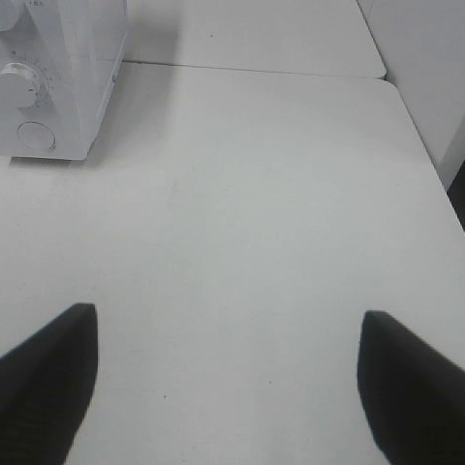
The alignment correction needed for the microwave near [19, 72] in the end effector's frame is 18.4 centimetres to the left and 3.6 centimetres up.
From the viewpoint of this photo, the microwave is 43.3 centimetres away.
